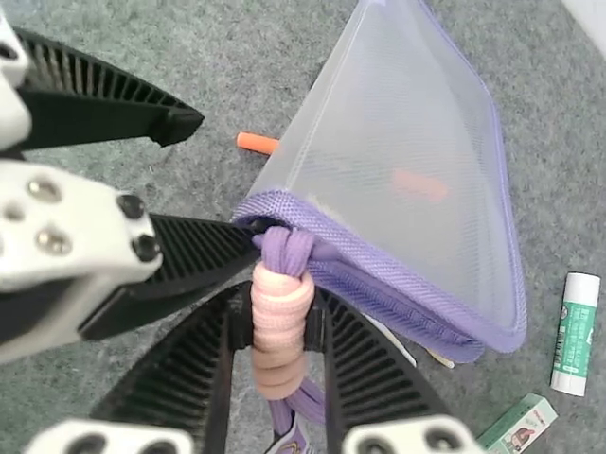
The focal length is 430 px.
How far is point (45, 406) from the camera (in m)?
0.244
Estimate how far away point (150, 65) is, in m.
0.280
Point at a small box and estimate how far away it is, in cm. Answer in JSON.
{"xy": [520, 428], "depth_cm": 27.8}
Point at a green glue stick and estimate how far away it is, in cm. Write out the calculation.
Location: (577, 331)
Edges: (566, 392), (584, 273)
Size in the image = √((584 - 566)² + (392 - 273)²) = 120 px
Actual size ≈ 8.1 cm
Distance from the camera = focal length × actual size / size in the image = 430 × 8.1 / 120 = 29.0 cm
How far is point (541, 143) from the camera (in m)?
0.323
